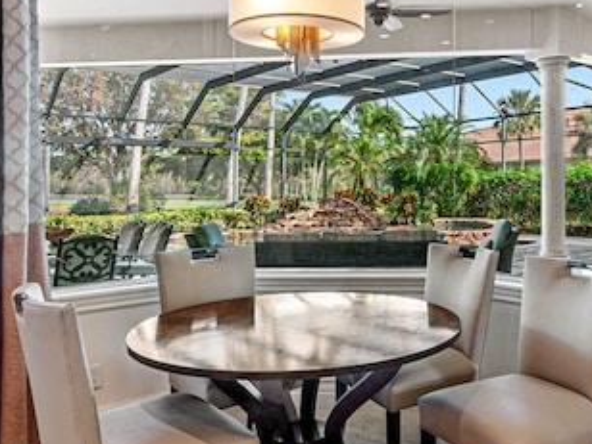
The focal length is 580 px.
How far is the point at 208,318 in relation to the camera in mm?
2487

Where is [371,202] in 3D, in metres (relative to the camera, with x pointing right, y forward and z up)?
(0.53, 3.84, 0.13)

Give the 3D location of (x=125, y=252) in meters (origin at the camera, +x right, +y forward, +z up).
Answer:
(-1.02, 3.80, -0.19)

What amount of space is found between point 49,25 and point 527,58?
2.99 m

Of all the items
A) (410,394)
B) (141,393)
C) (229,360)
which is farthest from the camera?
(141,393)

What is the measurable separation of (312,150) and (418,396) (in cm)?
199

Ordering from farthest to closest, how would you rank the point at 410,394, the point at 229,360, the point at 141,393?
the point at 141,393 > the point at 410,394 > the point at 229,360

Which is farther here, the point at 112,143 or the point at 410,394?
the point at 112,143

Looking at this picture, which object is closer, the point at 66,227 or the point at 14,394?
the point at 14,394

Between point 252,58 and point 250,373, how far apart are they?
8.42ft

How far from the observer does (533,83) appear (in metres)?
3.69

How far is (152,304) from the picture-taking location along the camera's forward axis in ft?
11.7

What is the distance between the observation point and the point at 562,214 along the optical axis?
142 inches

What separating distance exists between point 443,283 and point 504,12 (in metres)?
2.14

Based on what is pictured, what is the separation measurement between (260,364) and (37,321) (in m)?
0.63

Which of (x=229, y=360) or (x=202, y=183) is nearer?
(x=229, y=360)

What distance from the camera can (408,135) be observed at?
3770 mm

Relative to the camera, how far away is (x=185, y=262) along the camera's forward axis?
9.74 feet

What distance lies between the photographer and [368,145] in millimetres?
3841

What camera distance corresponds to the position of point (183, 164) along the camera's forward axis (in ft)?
12.9

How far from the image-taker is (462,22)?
3808mm

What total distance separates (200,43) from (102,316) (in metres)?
1.83

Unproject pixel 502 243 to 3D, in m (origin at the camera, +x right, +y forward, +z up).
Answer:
(1.36, 3.62, -0.14)
